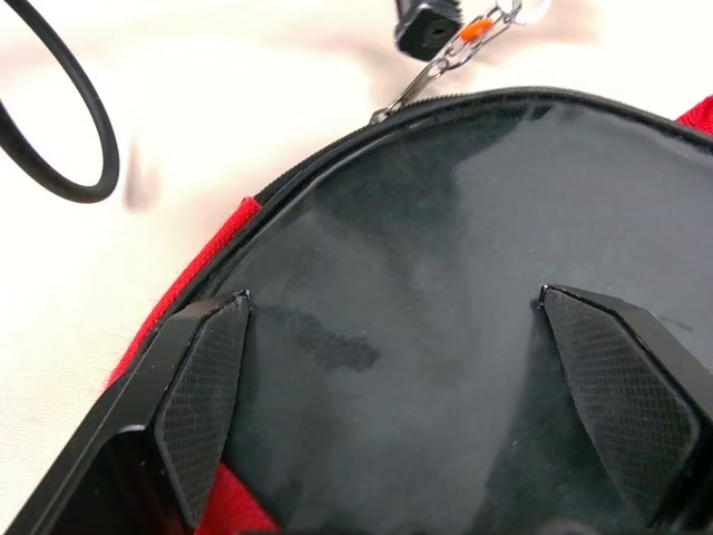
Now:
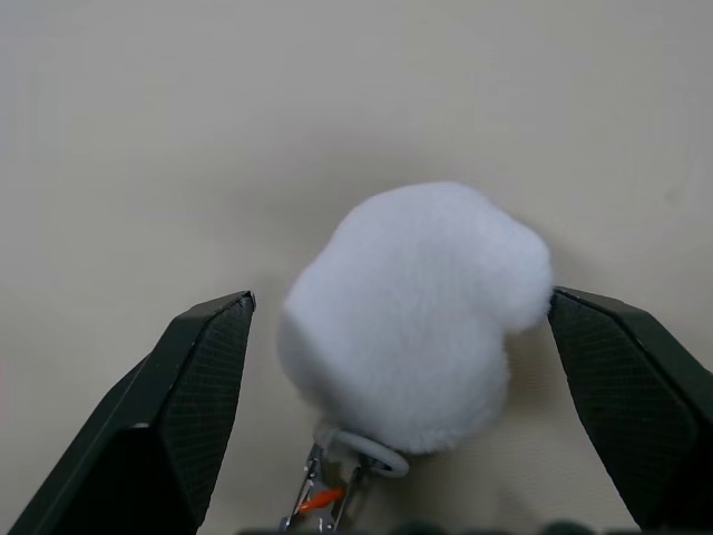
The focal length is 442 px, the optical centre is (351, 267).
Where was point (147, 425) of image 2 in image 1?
on the gripper
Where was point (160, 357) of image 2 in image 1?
on the gripper
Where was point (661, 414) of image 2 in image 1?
on the gripper
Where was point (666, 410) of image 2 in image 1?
on the gripper
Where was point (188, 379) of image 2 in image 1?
on the gripper
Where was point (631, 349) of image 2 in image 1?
on the gripper
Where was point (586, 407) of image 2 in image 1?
on the gripper
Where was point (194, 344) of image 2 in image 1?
on the gripper
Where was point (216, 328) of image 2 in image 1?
on the gripper
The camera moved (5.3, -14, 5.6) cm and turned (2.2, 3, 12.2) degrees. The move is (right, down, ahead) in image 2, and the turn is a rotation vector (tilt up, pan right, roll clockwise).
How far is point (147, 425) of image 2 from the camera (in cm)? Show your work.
In image 1: it moves with the camera, so can't triangulate
Depth ≈ 5.7 cm
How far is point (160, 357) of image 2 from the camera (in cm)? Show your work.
In image 1: it moves with the camera, so can't triangulate
Depth ≈ 6.8 cm
